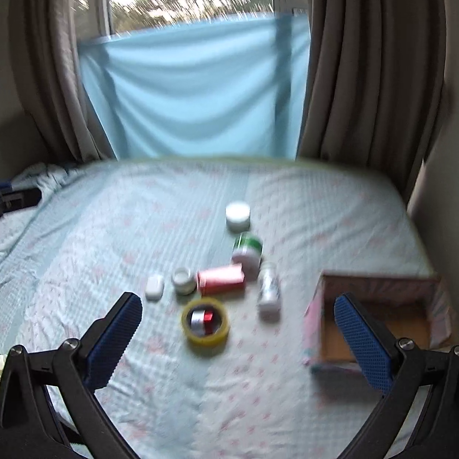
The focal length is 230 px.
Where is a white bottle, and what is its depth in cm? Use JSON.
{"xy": [269, 291], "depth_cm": 45.8}
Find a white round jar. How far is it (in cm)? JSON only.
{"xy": [237, 215], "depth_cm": 62.3}
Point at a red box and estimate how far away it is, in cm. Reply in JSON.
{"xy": [220, 279], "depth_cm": 49.4}
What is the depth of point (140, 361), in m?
0.39
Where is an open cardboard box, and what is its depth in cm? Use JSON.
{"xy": [405, 320], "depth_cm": 39.3}
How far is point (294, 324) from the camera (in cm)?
44.3
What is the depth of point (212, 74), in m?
0.86
